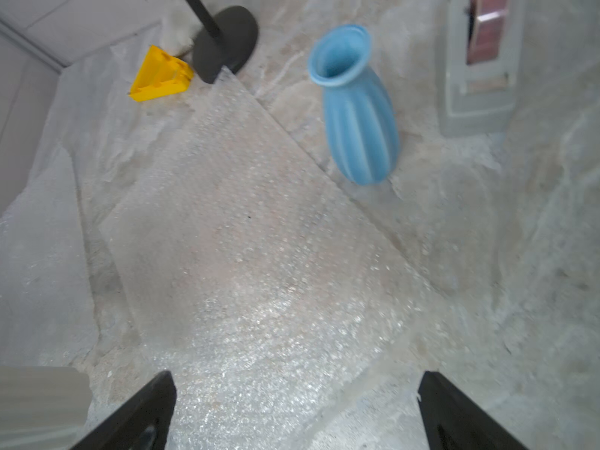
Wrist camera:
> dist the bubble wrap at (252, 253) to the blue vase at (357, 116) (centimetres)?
roughly 17.8 cm
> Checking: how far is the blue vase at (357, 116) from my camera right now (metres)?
roughly 0.198 m
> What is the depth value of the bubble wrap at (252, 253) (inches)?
roughly 11.8 in
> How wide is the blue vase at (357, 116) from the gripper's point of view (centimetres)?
roughly 5.4 cm
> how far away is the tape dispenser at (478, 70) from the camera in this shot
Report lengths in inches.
roughly 8.4 in
